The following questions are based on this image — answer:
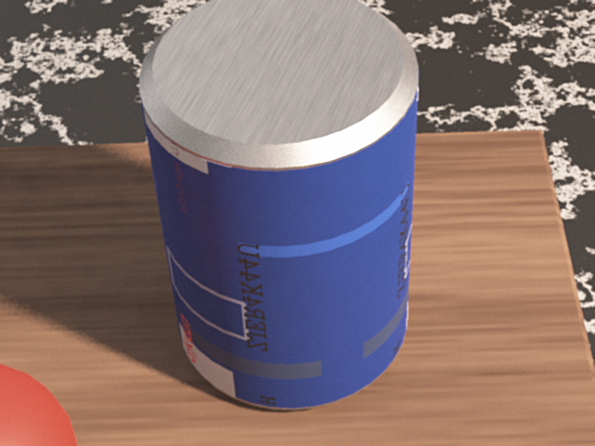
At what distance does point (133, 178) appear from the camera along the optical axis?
45.1cm

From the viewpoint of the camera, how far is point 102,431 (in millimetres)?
374

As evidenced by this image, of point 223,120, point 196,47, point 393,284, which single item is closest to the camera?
point 223,120

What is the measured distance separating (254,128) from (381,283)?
70 millimetres

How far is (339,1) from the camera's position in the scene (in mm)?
338

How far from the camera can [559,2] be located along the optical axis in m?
1.542

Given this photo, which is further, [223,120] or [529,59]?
[529,59]

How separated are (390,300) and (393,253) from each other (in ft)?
0.066

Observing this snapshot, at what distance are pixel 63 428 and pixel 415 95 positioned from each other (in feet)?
0.423

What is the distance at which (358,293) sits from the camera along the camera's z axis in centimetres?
34.2

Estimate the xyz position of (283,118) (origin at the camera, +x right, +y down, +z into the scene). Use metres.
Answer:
(-0.004, -0.026, 0.305)

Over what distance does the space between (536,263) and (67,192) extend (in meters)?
0.170

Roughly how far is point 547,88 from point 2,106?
639 mm

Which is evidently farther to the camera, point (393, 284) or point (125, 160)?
point (125, 160)

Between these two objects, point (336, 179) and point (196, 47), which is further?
point (196, 47)

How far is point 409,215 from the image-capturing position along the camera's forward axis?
13.70 inches

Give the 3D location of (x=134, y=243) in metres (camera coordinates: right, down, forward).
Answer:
(-0.057, 0.007, 0.428)

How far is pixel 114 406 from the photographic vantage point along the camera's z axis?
1.249 feet

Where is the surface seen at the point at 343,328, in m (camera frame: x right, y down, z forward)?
(0.013, 0.030, 0.350)

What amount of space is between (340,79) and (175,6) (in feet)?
4.208

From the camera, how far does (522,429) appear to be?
369mm

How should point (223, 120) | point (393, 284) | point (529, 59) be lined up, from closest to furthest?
point (223, 120)
point (393, 284)
point (529, 59)

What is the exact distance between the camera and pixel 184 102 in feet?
1.019
